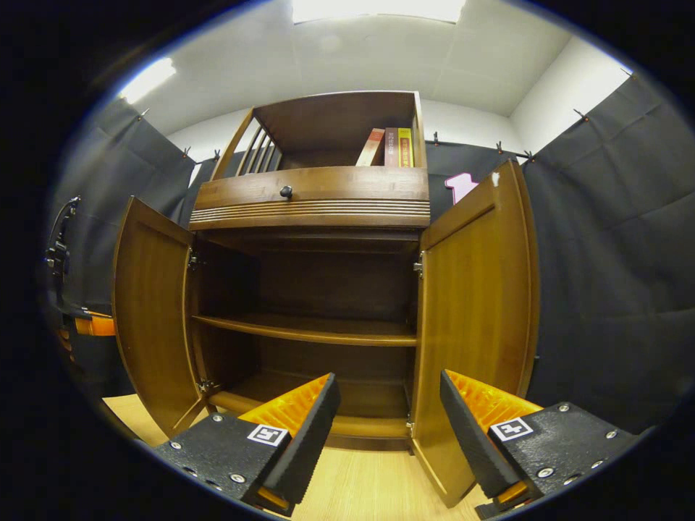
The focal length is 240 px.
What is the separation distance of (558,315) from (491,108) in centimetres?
264.2

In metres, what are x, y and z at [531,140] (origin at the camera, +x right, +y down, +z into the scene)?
(1.676, -1.352, 1.405)

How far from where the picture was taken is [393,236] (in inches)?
17.89

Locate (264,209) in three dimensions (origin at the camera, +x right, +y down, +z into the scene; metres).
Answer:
(-0.184, -0.125, 0.474)

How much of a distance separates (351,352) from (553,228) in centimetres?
113.2

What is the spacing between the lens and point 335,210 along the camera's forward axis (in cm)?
44.9

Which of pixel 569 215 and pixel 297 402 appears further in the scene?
pixel 569 215

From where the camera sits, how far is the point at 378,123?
75.4 centimetres

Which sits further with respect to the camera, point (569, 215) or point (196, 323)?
point (569, 215)

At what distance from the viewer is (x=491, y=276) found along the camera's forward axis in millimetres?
181

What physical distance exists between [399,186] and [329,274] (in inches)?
19.85

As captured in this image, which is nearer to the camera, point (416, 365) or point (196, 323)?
point (416, 365)

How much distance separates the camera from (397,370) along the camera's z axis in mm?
788

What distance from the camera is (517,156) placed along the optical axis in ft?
3.350

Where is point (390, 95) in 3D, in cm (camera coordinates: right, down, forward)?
(11.4, -64.1, 58.9)

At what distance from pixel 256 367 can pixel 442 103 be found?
3.102 metres

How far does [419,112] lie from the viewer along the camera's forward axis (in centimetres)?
55.1

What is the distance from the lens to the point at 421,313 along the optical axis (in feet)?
1.349

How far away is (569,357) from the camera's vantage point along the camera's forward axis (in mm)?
538

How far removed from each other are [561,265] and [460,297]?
92.1cm

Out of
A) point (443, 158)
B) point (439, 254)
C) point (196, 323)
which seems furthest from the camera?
point (443, 158)

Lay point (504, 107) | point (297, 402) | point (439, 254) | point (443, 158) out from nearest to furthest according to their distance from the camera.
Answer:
point (297, 402) < point (439, 254) < point (443, 158) < point (504, 107)

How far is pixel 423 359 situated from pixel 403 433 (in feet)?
0.892
